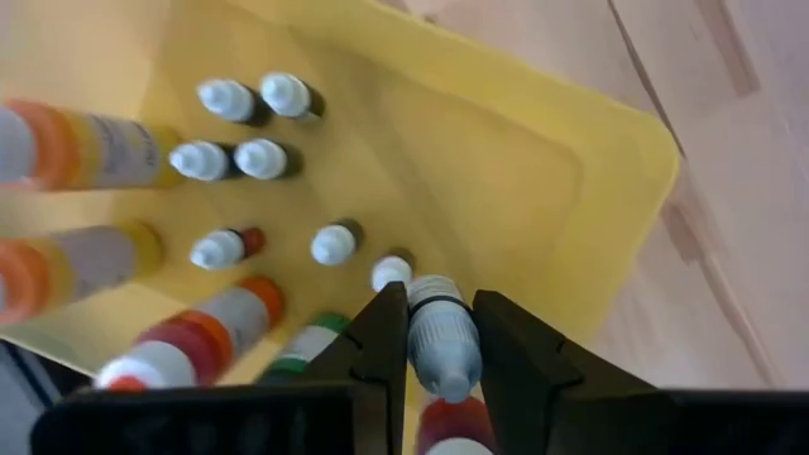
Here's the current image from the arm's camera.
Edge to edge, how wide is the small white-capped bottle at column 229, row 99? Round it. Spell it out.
two centimetres

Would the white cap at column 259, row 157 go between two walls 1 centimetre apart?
nope

